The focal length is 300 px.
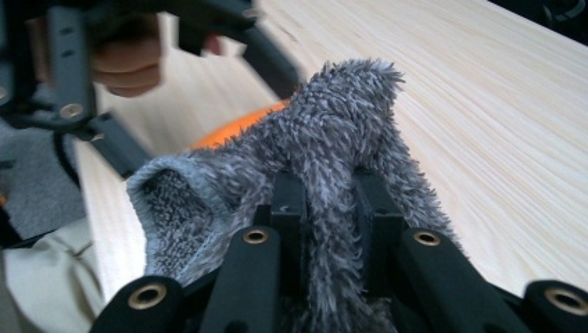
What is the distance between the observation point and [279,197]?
7.6 centimetres

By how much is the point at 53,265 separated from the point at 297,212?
32.5cm

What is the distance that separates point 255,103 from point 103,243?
180 mm

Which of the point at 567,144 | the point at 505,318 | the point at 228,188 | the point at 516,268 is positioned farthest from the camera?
the point at 567,144

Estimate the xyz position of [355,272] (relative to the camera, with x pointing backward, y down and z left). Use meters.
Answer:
(-0.074, 0.026, -0.015)

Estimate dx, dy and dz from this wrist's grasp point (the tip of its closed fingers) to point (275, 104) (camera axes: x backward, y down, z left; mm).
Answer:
(-191, -68, 27)

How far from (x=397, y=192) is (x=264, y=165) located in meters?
0.043

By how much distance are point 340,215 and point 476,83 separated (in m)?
0.342

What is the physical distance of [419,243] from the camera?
0.064 metres

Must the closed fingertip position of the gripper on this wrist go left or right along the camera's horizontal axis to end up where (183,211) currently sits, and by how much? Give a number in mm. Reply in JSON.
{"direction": "left", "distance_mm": 45}

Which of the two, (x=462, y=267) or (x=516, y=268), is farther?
(x=516, y=268)

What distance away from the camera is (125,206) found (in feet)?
0.752

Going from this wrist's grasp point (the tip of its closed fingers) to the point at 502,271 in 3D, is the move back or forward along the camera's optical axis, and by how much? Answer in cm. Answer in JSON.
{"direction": "forward", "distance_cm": 9.3}

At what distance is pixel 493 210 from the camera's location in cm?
23.6

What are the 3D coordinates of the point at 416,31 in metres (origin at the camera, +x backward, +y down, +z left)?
(-0.410, -0.185, -0.168)

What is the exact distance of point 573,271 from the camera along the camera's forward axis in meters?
0.207

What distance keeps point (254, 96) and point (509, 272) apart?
262 millimetres

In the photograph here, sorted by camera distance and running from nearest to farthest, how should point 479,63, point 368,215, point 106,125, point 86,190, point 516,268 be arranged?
point 368,215, point 106,125, point 516,268, point 86,190, point 479,63

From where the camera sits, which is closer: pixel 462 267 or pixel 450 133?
pixel 462 267

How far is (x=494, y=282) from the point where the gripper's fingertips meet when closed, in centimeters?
17.0

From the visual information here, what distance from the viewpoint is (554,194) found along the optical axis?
9.70 inches

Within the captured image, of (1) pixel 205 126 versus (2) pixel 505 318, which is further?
(1) pixel 205 126

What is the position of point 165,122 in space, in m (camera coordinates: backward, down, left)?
(-0.286, -0.041, 0.121)

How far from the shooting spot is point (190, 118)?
29.1 centimetres

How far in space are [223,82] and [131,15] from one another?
168 mm

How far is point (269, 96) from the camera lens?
12.36 inches

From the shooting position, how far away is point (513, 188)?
25.0 centimetres
